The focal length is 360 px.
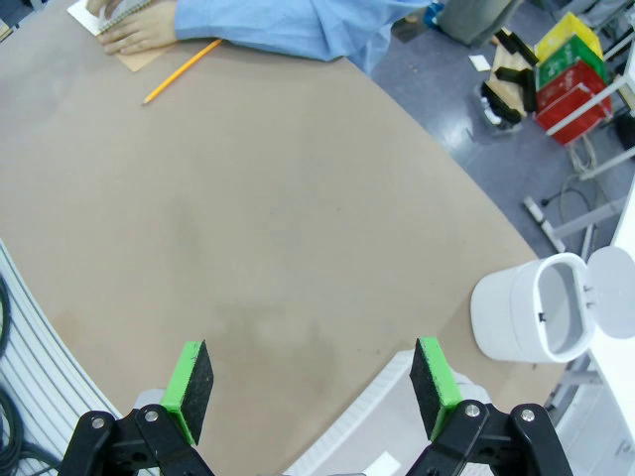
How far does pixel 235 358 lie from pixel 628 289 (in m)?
0.50

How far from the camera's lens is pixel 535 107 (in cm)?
175.1

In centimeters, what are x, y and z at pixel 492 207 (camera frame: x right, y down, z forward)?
(28.3, -6.3, 53.5)

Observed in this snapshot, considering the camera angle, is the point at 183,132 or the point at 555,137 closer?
the point at 183,132

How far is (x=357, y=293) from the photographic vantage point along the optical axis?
1.510 ft

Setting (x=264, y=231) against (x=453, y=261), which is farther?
(x=453, y=261)

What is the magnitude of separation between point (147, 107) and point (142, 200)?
5.79 inches

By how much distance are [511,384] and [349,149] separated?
437 mm

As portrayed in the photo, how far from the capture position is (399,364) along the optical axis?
16.93 inches

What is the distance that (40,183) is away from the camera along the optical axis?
0.40m

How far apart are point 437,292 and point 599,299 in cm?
23.4

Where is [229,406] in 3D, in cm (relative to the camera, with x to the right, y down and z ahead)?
(-10.6, 19.3, 39.8)

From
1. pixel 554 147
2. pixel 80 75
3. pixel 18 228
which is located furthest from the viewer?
pixel 554 147

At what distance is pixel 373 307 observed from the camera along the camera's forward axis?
1.510 ft

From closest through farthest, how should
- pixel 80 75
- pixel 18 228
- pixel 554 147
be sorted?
pixel 18 228, pixel 80 75, pixel 554 147

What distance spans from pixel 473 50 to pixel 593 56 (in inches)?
30.77

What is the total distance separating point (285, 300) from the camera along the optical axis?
44.0cm

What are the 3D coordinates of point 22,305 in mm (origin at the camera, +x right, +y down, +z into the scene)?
(-526, 106, 482)

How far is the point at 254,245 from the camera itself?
447 millimetres

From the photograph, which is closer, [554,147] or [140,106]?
[140,106]

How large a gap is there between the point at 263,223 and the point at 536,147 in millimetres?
1972

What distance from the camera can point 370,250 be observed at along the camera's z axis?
1.562 feet

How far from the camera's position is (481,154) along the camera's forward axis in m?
1.67
